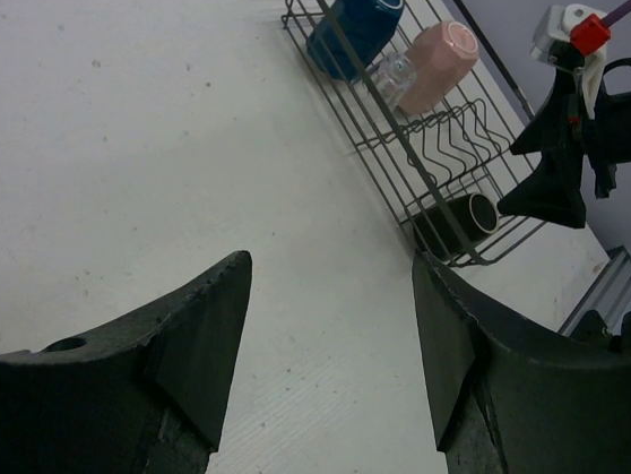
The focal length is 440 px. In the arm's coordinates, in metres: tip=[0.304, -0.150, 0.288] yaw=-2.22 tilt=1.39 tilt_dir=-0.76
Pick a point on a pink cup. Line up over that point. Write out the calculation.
Pink cup: pixel (443, 52)
Spot straight below the gripper: (171, 382)
Error right in the image ≈ 0.217 m
Error up in the image ≈ 0.367 m
Image right, in the arm's axes = (cos(yaw), sin(yaw)) = (cos(-2.22), sin(-2.22)) = (-0.605, -0.797)
Image up, in the arm's axes = (-sin(yaw), cos(yaw)) = (0.797, -0.605)
Move = error right × image right + error up × image up = 0.217 × (-0.605, -0.797) + 0.367 × (0.797, -0.605) = (0.161, -0.395) m
New position = tip + move = (0.304, -0.150) + (0.161, -0.395) = (0.465, -0.545) m
Distance to move = √(0.161² + (-0.395)²) = 0.427 m
Already lined up (within 0.02 m)? 0.427 ≥ 0.02, so no
